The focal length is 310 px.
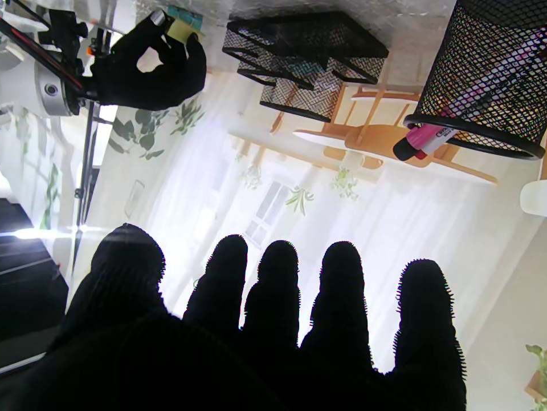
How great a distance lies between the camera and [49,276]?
9.538 feet

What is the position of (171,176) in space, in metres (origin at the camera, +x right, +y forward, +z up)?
(-0.345, 1.047, 0.097)

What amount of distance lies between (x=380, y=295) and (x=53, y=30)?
55.5cm

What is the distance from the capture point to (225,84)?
3.156 ft

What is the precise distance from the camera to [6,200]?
3287 mm

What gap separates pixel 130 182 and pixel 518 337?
121.3cm

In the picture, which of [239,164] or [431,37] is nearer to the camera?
[431,37]

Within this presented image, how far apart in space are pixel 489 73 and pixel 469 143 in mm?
74

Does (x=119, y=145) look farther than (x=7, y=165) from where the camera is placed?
No

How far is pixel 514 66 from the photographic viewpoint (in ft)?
0.630

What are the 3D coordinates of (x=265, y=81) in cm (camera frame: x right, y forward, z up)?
(-1.2, 44.9, 17.7)

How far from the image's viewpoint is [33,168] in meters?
1.791

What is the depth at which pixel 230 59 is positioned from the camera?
2.392 feet

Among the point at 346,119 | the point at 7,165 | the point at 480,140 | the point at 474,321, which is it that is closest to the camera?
the point at 480,140

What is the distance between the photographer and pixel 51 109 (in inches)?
13.86

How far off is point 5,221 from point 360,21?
3955mm

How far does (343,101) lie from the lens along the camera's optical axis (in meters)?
0.661

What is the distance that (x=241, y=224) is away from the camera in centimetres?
78.8

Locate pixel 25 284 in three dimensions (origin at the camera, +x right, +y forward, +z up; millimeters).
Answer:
(-2260, 2765, -722)

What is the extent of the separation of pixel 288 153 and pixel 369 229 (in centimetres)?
29.5

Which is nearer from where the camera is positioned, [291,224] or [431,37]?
[431,37]

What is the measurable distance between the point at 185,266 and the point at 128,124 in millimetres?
639

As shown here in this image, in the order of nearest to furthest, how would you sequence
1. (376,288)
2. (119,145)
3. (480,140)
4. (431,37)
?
(480,140) → (431,37) → (376,288) → (119,145)
